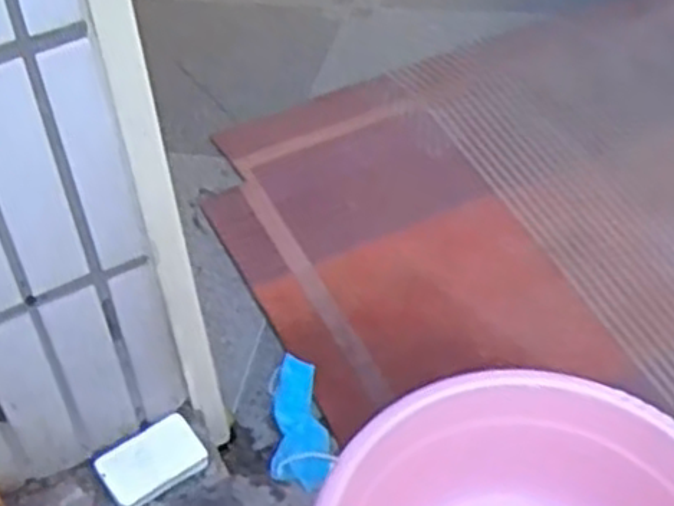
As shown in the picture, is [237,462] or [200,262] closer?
[237,462]

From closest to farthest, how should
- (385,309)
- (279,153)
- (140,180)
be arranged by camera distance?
1. (140,180)
2. (385,309)
3. (279,153)

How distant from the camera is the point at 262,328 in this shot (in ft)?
3.429

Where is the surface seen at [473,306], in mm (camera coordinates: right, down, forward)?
(153, 61, 1071)

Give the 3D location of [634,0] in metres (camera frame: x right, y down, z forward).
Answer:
(0.467, -0.397, 1.514)

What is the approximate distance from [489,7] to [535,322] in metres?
0.642

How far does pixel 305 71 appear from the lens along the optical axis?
138.1 centimetres

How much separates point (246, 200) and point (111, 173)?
0.448 meters

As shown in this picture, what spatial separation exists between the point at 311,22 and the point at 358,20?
7.4 cm

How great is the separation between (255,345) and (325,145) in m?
0.307

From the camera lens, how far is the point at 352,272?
108.5cm

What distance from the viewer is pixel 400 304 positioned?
41.72 inches

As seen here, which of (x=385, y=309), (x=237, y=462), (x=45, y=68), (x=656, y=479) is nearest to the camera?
(x=45, y=68)

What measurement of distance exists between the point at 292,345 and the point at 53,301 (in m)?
0.330

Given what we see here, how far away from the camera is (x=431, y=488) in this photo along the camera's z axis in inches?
33.70

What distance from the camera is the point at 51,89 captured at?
0.648 m

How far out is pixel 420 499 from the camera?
85.5 cm

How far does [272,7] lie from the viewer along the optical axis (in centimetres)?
150.5

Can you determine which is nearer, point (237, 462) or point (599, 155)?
point (237, 462)

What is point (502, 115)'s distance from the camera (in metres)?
1.279

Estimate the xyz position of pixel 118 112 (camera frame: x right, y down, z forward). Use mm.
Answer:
(-158, -101, 678)

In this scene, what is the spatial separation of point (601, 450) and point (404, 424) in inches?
6.90

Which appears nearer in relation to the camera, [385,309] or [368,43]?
[385,309]
